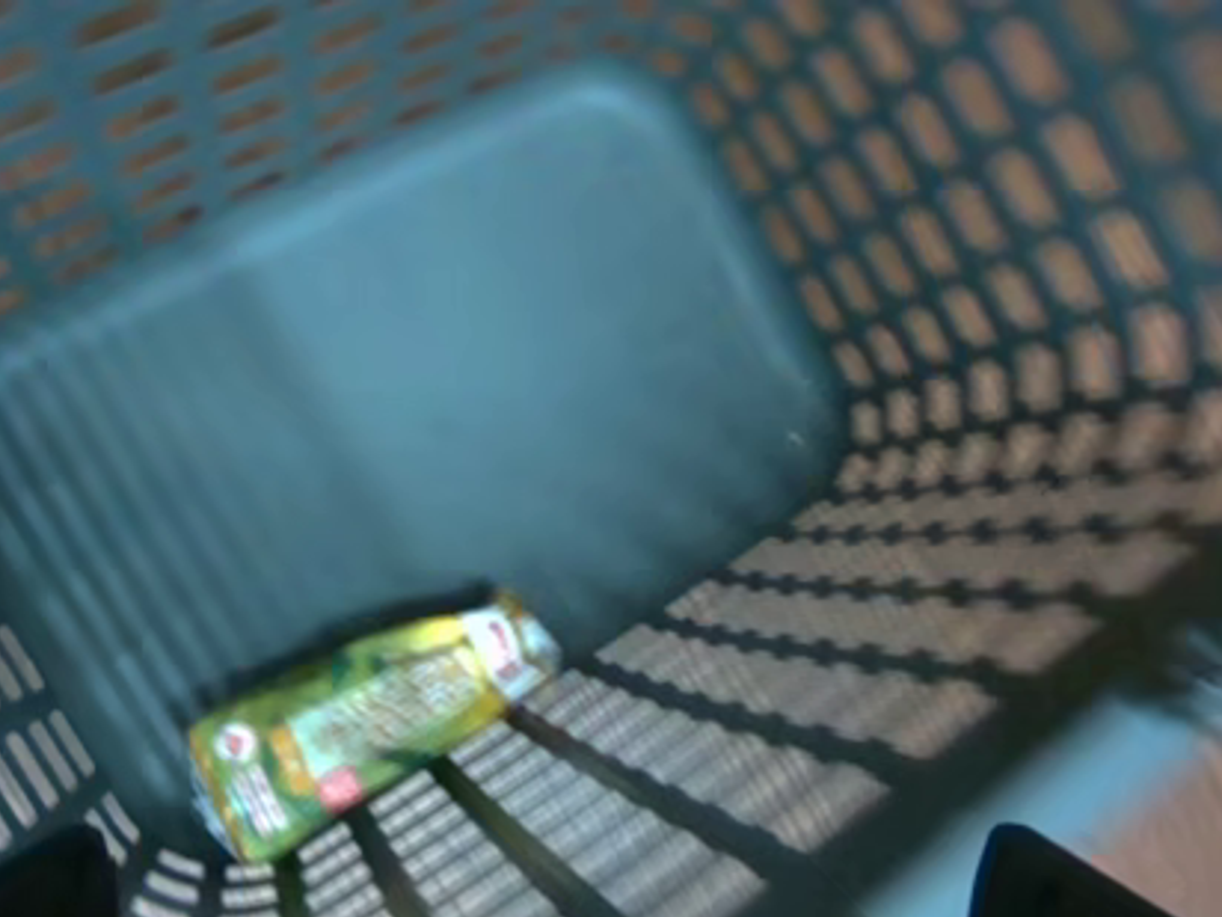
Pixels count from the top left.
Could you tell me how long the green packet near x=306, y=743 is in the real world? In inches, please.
around 5.4 in
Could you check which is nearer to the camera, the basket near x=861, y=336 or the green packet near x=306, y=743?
the green packet
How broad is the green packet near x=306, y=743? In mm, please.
around 50 mm
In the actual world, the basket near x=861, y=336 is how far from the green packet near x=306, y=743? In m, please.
around 0.290 m
